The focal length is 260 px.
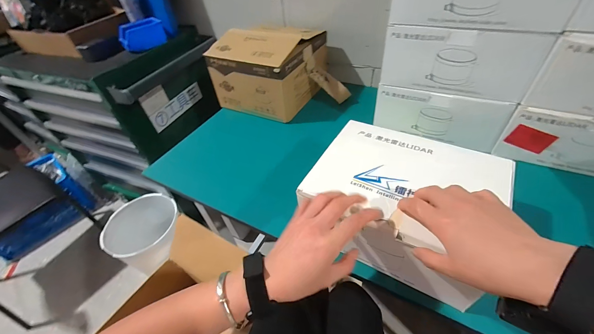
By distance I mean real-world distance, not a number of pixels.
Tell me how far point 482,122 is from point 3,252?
84.19 inches

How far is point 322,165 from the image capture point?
0.42 m

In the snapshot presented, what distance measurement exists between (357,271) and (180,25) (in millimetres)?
1043

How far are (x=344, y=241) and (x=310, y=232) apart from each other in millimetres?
39

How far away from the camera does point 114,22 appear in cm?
87.7

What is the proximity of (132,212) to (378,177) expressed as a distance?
1113mm

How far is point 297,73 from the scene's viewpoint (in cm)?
69.6

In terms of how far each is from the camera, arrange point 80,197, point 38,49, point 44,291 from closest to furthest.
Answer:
1. point 38,49
2. point 44,291
3. point 80,197

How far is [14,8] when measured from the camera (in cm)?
106.9

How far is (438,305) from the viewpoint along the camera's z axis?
1.233 ft

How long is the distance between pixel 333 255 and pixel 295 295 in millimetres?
59

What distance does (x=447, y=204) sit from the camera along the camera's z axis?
0.27 metres

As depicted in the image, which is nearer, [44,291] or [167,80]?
[167,80]

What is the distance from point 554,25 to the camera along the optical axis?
1.328ft

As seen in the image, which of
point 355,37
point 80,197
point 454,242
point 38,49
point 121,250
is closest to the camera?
point 454,242

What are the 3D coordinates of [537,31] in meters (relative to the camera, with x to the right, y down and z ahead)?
(0.393, -0.222, 0.419)

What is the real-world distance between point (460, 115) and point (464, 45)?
15.1 centimetres

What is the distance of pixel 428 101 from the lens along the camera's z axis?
56.7 cm

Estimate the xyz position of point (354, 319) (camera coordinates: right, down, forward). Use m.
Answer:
(0.139, 0.366, 0.617)

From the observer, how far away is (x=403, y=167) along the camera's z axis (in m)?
0.40

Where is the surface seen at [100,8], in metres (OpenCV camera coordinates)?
(-0.748, -0.604, 0.978)

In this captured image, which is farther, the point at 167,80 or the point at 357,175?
the point at 167,80

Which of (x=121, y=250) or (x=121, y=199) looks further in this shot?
(x=121, y=199)
